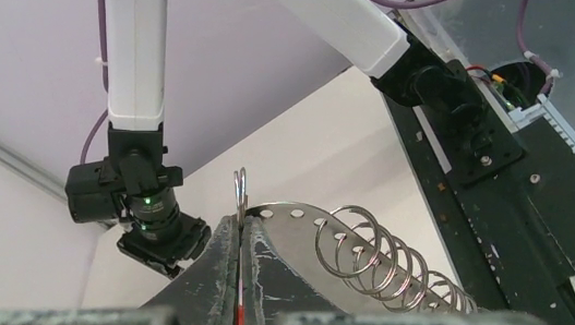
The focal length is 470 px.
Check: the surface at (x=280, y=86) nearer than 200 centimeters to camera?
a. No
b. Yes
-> b.
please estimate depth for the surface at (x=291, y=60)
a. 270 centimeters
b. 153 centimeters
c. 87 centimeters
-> c.
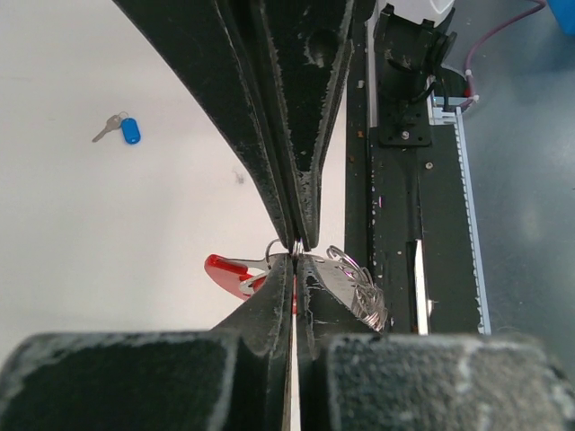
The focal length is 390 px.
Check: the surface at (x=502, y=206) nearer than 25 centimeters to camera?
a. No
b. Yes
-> a.
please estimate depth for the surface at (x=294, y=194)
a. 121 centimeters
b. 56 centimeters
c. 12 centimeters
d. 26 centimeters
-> c.
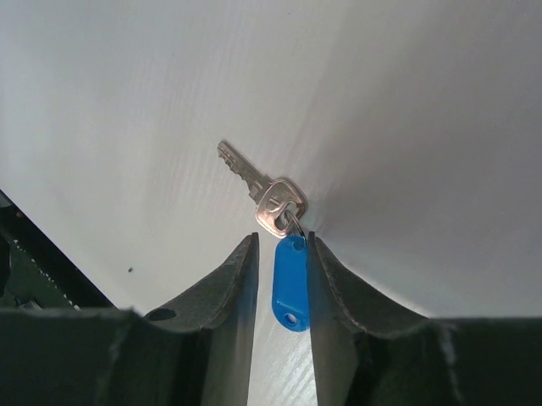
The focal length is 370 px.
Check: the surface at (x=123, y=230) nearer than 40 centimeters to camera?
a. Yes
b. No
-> a.
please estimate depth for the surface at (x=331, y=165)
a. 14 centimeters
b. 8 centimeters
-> a.
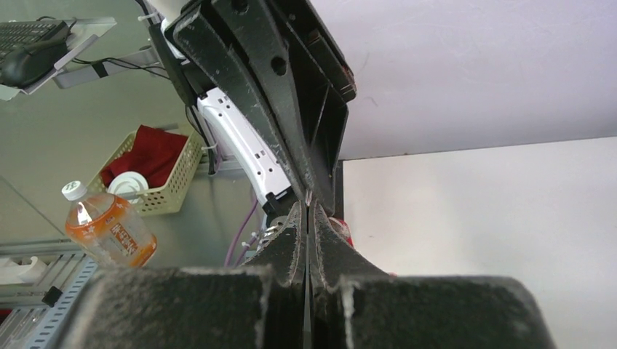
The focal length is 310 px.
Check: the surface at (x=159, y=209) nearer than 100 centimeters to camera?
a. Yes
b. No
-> a.
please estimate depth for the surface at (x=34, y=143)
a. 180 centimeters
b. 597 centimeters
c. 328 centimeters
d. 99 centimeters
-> d.
